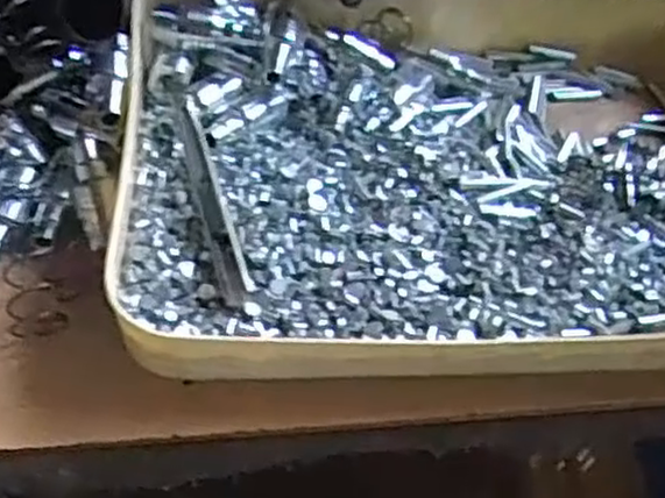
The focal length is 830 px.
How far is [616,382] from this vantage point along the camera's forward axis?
346 millimetres

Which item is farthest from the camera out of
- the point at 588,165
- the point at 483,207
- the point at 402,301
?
the point at 588,165

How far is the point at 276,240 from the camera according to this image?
35.2 centimetres

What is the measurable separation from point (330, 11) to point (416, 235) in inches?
5.79

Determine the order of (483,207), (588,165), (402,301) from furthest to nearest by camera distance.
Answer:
(588,165) > (483,207) > (402,301)

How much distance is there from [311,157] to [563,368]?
0.504 feet

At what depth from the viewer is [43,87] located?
39.5 cm

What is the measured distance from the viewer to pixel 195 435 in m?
0.33

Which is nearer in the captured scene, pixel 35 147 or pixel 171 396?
pixel 171 396

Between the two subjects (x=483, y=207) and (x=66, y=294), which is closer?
(x=66, y=294)

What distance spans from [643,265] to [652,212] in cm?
4.2

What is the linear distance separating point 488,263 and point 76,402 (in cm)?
18.1

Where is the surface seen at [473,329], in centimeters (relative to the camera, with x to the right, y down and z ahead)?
(5.6, 3.2, 33.1)

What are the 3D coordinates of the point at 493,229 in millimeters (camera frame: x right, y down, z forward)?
(72, -9, 372)

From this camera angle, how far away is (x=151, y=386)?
340 mm

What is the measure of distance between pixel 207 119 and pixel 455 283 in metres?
0.14

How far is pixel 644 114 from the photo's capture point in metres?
0.47

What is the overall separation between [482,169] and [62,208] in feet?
0.67

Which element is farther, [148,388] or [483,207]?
[483,207]

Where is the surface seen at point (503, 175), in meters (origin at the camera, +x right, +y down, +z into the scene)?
(0.085, -0.037, 0.411)

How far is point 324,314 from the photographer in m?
0.33

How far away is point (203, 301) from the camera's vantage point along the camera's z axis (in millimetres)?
329

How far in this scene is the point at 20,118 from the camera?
39.4 centimetres
